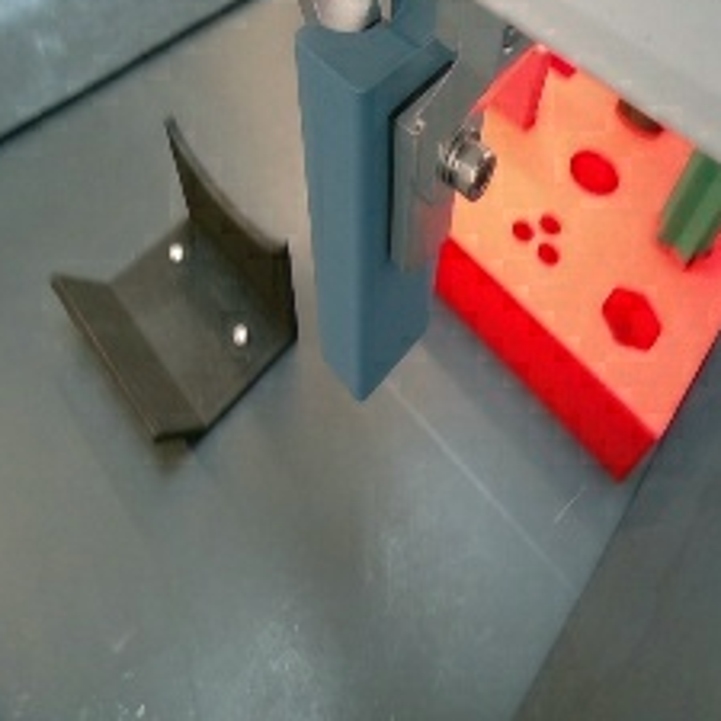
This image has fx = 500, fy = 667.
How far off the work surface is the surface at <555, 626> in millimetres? 0 mm
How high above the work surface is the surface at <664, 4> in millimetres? 261 mm
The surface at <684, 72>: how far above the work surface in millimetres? 257 mm
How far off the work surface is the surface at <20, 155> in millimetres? 0 mm
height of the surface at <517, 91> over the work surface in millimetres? 70 mm
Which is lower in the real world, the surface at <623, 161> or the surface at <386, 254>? the surface at <623, 161>
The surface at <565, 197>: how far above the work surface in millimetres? 51 mm
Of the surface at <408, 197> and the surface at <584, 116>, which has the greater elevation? the surface at <408, 197>
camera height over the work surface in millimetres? 294 mm
